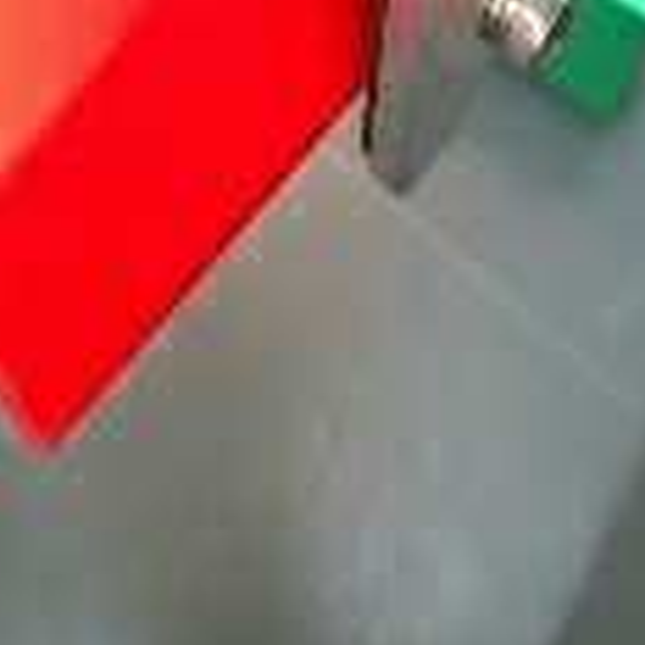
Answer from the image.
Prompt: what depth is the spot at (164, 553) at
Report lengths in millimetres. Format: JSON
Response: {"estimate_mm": 292}

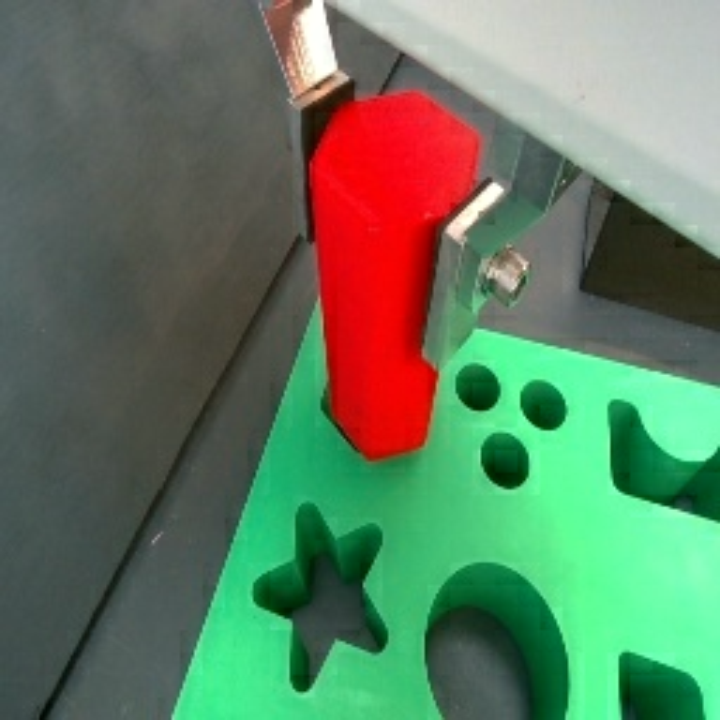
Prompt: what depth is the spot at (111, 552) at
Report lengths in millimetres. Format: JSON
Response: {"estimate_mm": 231}

